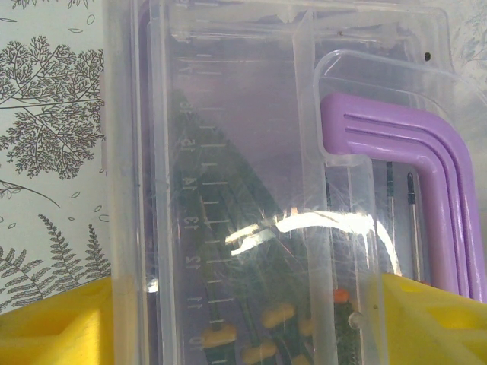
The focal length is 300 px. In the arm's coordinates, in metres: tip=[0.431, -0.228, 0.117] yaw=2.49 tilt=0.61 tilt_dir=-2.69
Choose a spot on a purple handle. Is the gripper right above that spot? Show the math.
Purple handle: at (381, 131)
Going straight down, the gripper lands at: (201, 249)
Offset right in the image: about 0.051 m
Offset up in the image: about 0.054 m
Image right, in the arm's axes = (cos(yaw), sin(yaw)) = (cos(2.49), sin(2.49)) = (-0.795, 0.606)
Image up, in the arm's axes = (-sin(yaw), cos(yaw)) = (-0.606, -0.795)
Move = offset right * image right + offset up * image up = 0.051 * (-0.795, 0.606) + 0.054 * (-0.606, -0.795) = (-0.073, -0.012) m
Target = tip + move = (0.431, -0.228) + (-0.073, -0.012) = (0.358, -0.240) m
Distance to move = sqrt((-0.073)^2 + (-0.012)^2) = 0.074 m
Lined up (within 0.02 m)? 0.074 >= 0.02, so no
